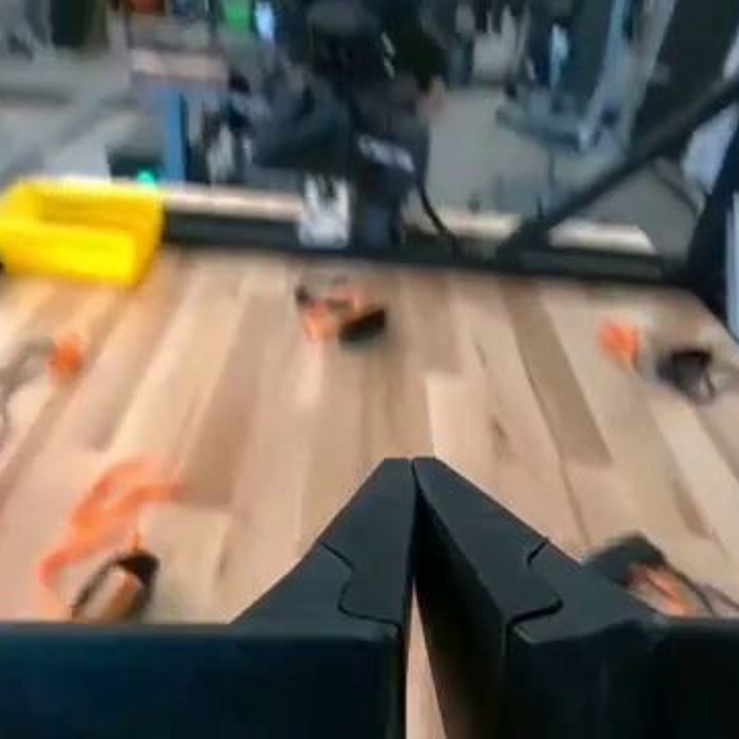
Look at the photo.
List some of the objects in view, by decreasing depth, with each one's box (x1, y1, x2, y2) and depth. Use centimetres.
- black and orange tool: [294, 277, 388, 345]; 62.9 cm
- orange strap: [37, 458, 179, 620]; 39.6 cm
- black and orange tool: [37, 458, 179, 622]; 39.4 cm

